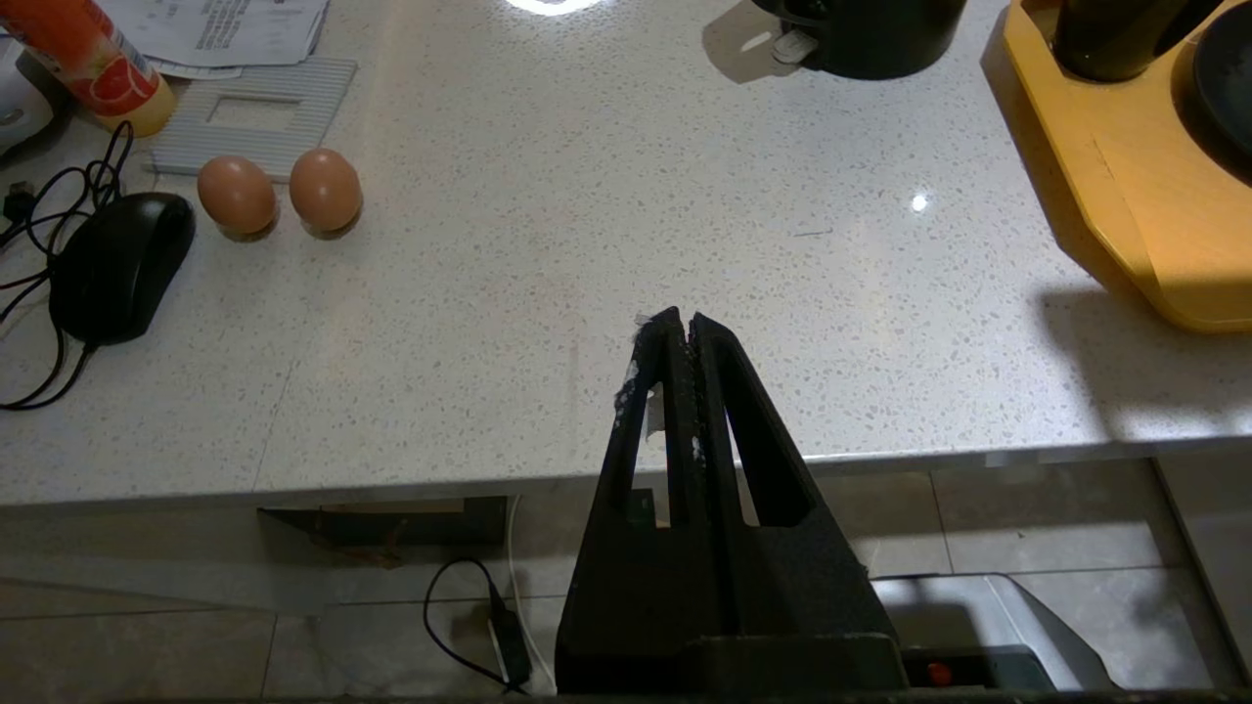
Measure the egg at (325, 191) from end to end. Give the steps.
True span ≈ 5.6 cm
Endpoints: (314, 149), (335, 229)
Apparent span = √((335 − 314)² + (229 − 149)²) = 83 px
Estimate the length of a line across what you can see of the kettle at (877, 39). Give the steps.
True span ≈ 12.4 cm
Endpoints: (781, 39), (952, 39)
Apparent span = 952 − 781 = 171 px
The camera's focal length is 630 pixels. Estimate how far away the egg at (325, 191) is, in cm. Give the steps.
Depth = focal length × true span ÷ apparent span = 630 × 5.6 ÷ 83 = 42.5 cm
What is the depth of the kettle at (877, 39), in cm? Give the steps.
Depth = focal length × true span ÷ apparent span = 630 × 12.4 ÷ 171 = 45.7 cm
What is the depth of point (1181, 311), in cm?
35.3
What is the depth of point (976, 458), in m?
0.351
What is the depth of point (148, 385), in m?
0.408
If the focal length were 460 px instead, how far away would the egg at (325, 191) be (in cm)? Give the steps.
Depth = focal length × true span ÷ apparent span = 460 × 5.6 ÷ 83 = 31.0 cm
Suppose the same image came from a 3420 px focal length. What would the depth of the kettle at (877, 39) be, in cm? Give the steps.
Depth = focal length × true span ÷ apparent span = 3420 × 12.4 ÷ 171 = 248.0 cm
